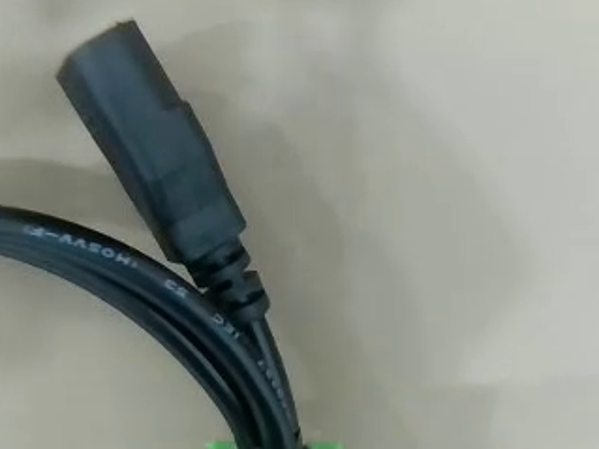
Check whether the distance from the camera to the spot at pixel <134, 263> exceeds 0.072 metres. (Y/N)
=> Y.
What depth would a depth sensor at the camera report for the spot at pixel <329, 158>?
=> Approx. 0.150 metres.
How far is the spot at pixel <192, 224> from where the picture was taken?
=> Approx. 0.121 metres.
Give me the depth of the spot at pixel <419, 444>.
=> Approx. 0.167 metres.
